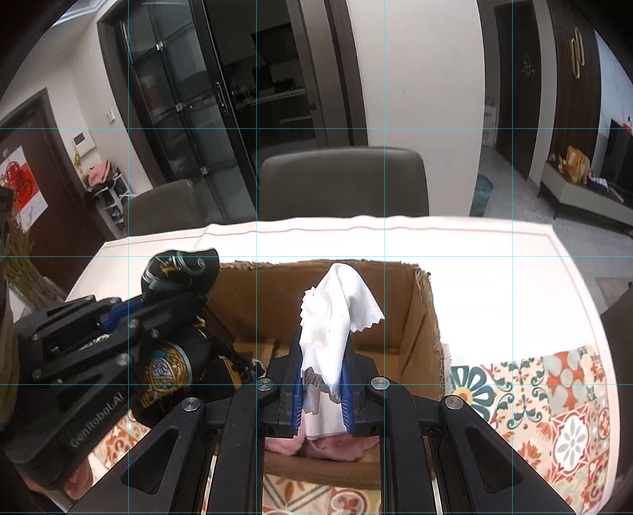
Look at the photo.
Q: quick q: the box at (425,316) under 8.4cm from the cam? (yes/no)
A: no
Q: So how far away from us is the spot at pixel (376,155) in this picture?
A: 44.6cm
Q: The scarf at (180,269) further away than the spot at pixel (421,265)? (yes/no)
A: no
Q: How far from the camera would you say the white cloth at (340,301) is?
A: 11.2cm
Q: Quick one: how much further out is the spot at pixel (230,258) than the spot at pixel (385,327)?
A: 21.7cm
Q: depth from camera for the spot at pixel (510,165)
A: 201.3cm
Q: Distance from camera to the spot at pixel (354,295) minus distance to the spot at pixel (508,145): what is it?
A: -187.5cm
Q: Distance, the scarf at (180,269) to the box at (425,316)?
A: 15.6cm
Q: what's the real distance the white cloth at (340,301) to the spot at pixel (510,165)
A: 318.9cm
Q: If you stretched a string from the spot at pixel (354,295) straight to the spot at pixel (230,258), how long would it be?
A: 39.0cm
